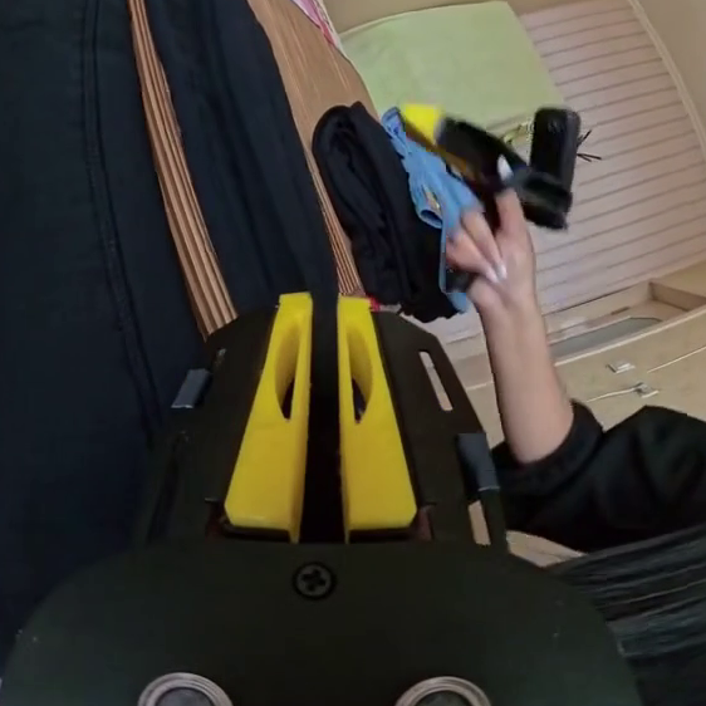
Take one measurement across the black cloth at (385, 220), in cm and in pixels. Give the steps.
True size ≈ 39.1 cm
Opposite edges: (342, 107), (424, 320)
Size in the image = sqrt((424 - 342)^2 + (320 - 107)^2) = 228 px
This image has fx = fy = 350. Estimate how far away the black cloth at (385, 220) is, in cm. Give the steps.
Distance from the camera = focal length * true size / size in the image = 350 * 39.1 / 228 = 60.0 cm
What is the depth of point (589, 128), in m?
2.169
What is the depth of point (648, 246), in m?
2.266
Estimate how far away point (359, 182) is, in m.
0.544
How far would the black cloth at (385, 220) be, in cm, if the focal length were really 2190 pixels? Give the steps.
Distance from the camera = focal length * true size / size in the image = 2190 * 39.1 / 228 = 375.6 cm
